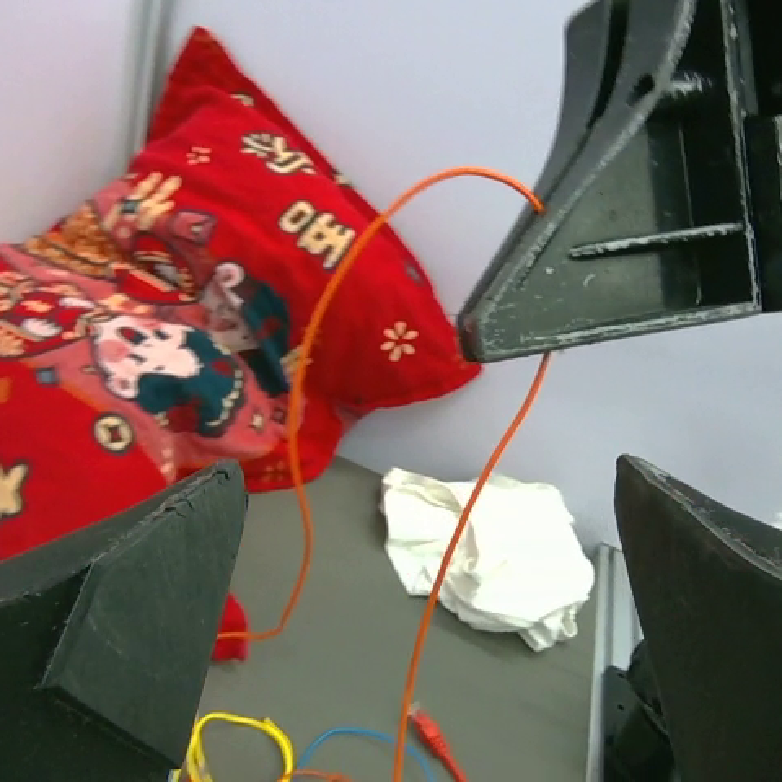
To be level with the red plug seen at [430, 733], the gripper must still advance 3 cm.
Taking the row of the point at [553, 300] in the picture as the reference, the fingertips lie below it.
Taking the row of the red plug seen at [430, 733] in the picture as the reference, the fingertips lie above it.
